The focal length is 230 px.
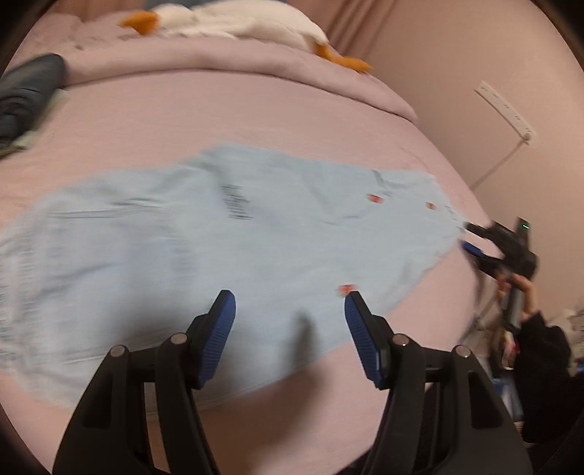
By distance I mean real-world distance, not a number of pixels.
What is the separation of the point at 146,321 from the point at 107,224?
3.31 inches

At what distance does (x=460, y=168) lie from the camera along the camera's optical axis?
0.88 metres

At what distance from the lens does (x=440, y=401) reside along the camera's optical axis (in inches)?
2.02

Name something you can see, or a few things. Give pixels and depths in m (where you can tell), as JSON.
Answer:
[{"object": "pants", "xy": [255, 238], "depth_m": 0.182}, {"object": "plush goose", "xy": [238, 21]}, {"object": "pink bed", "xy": [255, 110], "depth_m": 0.315}, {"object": "dark garment", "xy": [25, 95]}]

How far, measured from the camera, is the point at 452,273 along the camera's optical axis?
281 millimetres

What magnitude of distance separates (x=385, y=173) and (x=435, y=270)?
17.9cm

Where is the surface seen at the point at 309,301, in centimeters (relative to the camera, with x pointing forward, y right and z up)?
(17.0, 1.4, -5.0)

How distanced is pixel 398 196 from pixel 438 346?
0.748 feet

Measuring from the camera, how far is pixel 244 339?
138mm

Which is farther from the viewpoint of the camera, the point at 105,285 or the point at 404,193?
the point at 404,193

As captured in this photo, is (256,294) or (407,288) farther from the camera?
(407,288)

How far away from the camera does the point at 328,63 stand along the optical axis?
52.3 cm

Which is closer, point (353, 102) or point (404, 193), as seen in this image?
point (404, 193)

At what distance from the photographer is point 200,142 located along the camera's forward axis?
0.22 metres

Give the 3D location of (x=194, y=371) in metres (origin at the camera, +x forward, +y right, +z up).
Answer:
(0.062, -0.034, -0.046)

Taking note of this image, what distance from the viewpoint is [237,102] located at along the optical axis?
313mm

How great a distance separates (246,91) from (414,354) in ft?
1.47

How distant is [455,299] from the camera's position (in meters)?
0.26
